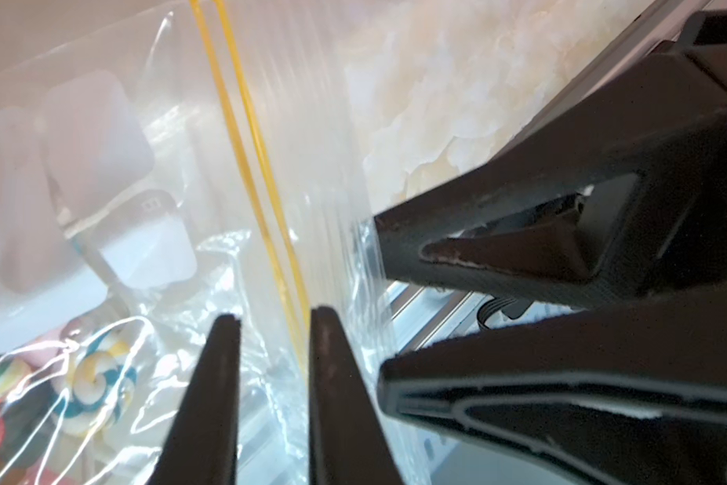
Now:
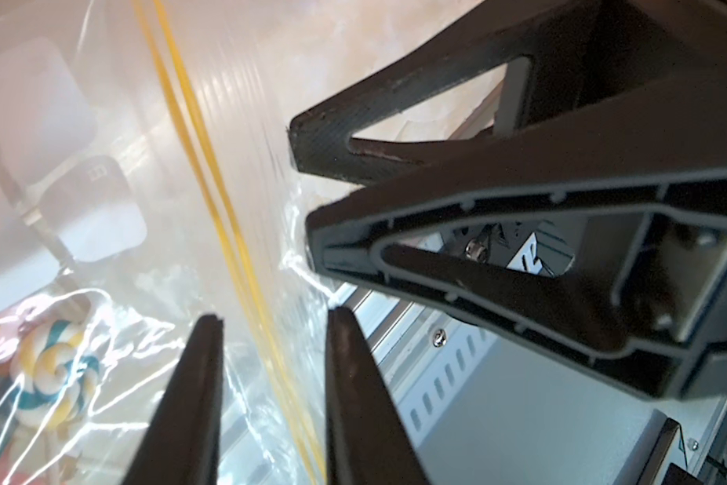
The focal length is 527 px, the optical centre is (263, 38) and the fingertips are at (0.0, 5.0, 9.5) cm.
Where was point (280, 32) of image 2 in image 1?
[330, 43]
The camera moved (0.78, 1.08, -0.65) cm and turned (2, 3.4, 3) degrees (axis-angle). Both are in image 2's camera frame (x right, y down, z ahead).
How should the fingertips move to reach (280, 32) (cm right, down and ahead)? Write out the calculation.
In image 1: (330, 43)
Lens distortion: small
With the camera's turn undone = (330, 43) rotated by (-2, -3.4, -3) degrees = (299, 59)
Disparity in y = 59 - 32 = 27 px
Pixels from centre = 59 - 38 = 21 px
Depth = (focal length * move down - pixels from centre * move ahead) / disparity = (527 * 1.08 - 21 * (-0.65)) / 27 = (569.16 - (-13.65)) / 27 = 582.81 / 27 = 21.6 cm
Right of the camera = (x - centre x) * depth / focal length = (280 - 263) * 21.6 / 527 = 0.7 cm
Down from the camera = (y - centre y) * depth / focal length = (32 - 38) * 21.6 / 527 = -0.2 cm
Offset = (right, down, depth) - fingertips = (0.7, -0.2, 21.6) - (0.0, 5.0, 9.5) = (0.7, -5.2, 12.1) cm
Between the fingers? no
